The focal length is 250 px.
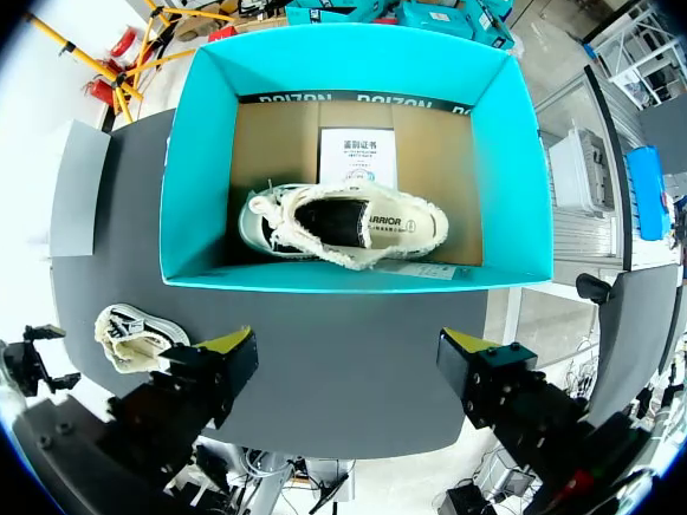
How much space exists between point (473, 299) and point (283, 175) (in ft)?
1.137

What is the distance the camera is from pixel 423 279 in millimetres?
214

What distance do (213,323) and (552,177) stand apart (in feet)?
4.007

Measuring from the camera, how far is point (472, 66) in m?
0.222

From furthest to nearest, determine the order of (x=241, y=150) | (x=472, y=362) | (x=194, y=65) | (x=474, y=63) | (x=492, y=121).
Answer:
1. (x=241, y=150)
2. (x=492, y=121)
3. (x=474, y=63)
4. (x=194, y=65)
5. (x=472, y=362)

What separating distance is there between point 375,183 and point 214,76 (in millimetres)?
267

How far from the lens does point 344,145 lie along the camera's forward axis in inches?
13.41

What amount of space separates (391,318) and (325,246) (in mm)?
163

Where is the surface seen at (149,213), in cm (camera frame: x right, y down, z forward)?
(-36.0, -7.7, 35.3)

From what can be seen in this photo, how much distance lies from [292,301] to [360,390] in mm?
180

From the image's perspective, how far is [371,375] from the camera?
359 mm

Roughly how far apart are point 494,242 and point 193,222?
39.5 centimetres

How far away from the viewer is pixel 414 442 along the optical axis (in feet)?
1.207

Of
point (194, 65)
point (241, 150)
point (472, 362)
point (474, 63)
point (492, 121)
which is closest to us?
point (472, 362)

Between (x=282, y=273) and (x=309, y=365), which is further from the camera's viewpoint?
(x=309, y=365)

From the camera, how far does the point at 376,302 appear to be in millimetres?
353

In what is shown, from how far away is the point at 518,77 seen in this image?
18.5 centimetres

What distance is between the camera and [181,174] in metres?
0.219

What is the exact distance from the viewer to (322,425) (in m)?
0.367

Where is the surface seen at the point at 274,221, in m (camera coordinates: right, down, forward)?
(-0.077, -0.040, 0.269)

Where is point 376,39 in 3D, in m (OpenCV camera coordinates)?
(0.037, -0.255, 0.206)

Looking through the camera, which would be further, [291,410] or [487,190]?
[291,410]

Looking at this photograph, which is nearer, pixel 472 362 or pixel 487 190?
pixel 472 362
